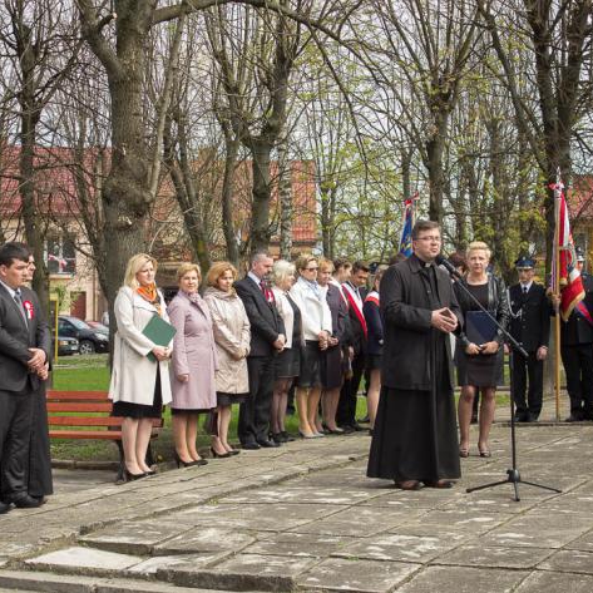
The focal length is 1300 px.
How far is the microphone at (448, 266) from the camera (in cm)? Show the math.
Opposite edges: (436, 262), (463, 262)
True size across the line of sight ≈ 21.8 cm
Size in pixels = 463 − 436 = 27 px
Depth = focal length × true size / size in pixels = 1300 × 21.8 / 27 = 1049.6 cm
